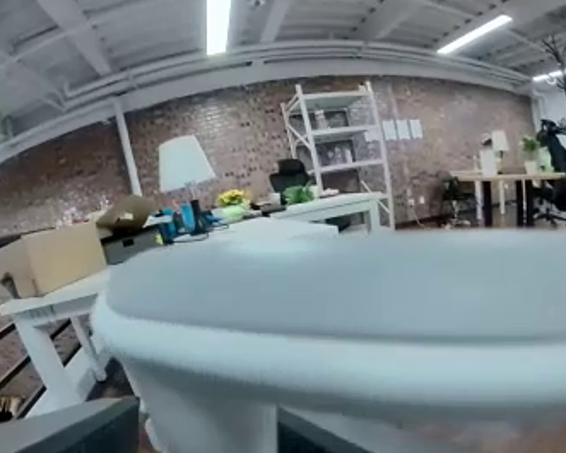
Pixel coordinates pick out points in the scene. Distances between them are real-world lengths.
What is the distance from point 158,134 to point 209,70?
1.12 metres

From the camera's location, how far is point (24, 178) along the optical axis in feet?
8.26

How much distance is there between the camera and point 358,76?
13.038 feet

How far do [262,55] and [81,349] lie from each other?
12.322 ft

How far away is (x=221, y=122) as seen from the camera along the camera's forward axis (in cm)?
337.6

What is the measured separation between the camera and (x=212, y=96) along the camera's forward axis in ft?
10.92

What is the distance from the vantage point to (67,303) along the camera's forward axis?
405mm

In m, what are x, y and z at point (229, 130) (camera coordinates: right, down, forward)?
(-0.656, -1.298, 3.414)

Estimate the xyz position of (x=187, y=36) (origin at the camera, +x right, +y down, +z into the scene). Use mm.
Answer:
(-1000, -2408, 2791)

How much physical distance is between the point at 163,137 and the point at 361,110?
9.428 feet

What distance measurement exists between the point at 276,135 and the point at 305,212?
8.527ft

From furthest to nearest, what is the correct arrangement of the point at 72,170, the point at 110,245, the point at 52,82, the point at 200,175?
1. the point at 72,170
2. the point at 52,82
3. the point at 200,175
4. the point at 110,245

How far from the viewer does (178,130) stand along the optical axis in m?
3.20

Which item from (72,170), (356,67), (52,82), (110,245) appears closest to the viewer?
(110,245)

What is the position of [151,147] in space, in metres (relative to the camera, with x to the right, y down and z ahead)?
(-1.659, -1.101, 3.098)

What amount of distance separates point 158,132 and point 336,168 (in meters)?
2.29

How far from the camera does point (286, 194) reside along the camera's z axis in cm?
173.2

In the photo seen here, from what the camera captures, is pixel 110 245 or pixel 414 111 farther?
pixel 414 111

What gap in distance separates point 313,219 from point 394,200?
328.2 centimetres

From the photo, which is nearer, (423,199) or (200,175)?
(200,175)

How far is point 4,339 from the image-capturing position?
2.35 metres

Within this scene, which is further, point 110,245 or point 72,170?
point 72,170

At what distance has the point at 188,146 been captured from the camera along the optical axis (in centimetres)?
88.5
